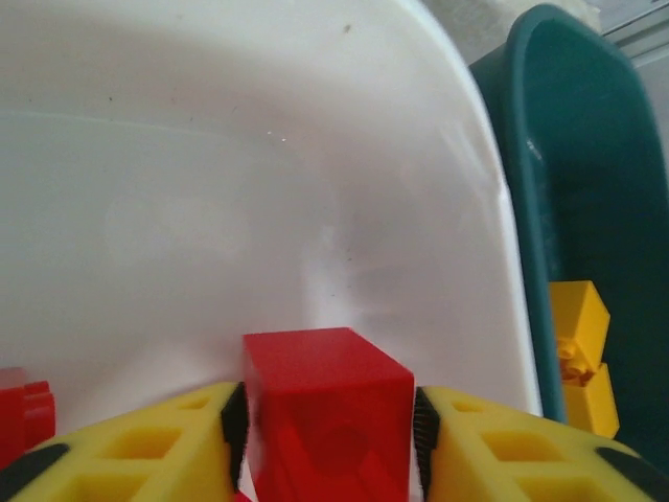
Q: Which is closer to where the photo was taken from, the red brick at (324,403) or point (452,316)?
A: The red brick at (324,403)
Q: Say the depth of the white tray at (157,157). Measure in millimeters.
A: Around 115 millimeters
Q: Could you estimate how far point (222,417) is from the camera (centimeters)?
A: Around 8 centimeters
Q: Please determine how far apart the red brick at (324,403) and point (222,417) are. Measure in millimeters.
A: Around 20 millimeters
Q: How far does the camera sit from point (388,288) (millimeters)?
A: Around 139 millimeters
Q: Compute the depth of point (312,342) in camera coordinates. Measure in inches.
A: Around 4 inches
